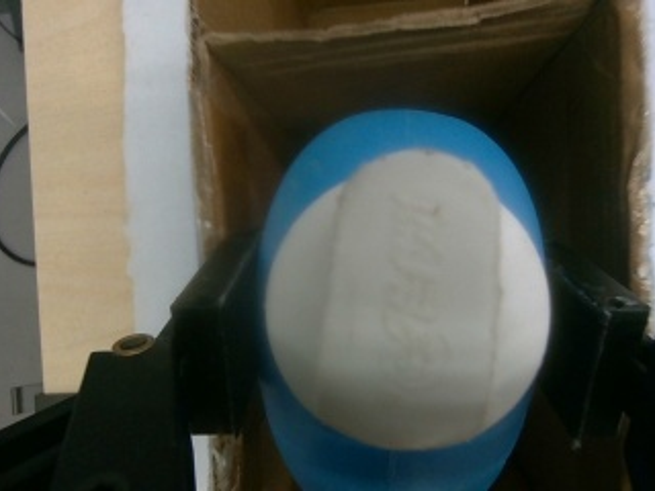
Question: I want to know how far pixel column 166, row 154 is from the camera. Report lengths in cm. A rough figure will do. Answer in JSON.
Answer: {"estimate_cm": 29}

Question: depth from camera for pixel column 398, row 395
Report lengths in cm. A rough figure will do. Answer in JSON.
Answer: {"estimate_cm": 7}

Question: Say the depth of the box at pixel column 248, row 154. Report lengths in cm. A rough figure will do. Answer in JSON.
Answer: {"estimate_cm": 13}

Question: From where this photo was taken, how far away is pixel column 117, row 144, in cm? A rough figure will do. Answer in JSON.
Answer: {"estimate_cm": 31}

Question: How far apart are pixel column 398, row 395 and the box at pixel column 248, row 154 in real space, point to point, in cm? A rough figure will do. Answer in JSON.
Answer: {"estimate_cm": 9}

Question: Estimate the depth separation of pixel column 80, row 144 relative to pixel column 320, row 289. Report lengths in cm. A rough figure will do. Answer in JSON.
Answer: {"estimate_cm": 24}

